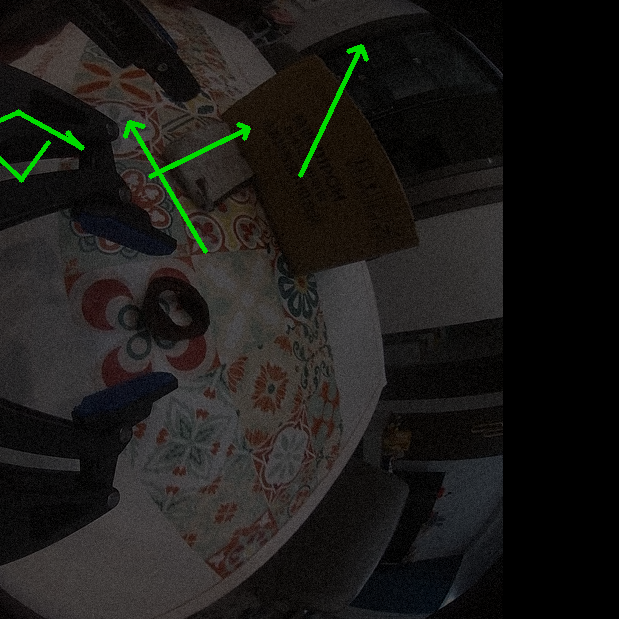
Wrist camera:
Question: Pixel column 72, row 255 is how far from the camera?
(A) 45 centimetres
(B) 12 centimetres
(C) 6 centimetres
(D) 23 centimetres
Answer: B

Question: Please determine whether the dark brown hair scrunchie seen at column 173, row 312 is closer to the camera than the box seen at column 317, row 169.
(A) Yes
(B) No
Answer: A

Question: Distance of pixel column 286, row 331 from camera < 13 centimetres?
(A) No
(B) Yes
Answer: A

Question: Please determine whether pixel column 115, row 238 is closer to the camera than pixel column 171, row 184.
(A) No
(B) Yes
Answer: B

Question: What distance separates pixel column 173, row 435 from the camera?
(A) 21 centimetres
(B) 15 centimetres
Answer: B

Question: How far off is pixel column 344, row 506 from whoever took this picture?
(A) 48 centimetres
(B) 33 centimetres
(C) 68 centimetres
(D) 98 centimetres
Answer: B

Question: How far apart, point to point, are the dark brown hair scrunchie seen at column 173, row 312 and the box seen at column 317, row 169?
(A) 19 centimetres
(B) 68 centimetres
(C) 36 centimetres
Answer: A

